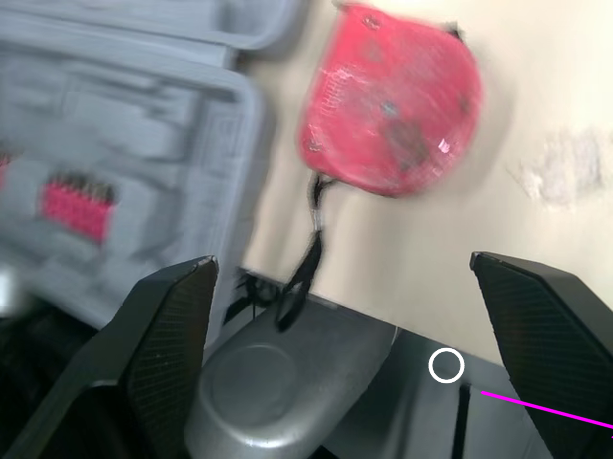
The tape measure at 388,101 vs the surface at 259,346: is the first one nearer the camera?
yes
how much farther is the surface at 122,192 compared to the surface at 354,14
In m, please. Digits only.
0.034
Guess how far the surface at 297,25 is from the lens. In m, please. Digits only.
0.142
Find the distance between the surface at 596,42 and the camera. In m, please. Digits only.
0.115
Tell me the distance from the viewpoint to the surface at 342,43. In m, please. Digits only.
0.132
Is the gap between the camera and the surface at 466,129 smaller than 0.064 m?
no
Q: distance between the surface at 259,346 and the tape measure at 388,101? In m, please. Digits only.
0.186
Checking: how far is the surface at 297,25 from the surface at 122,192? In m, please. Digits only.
0.101
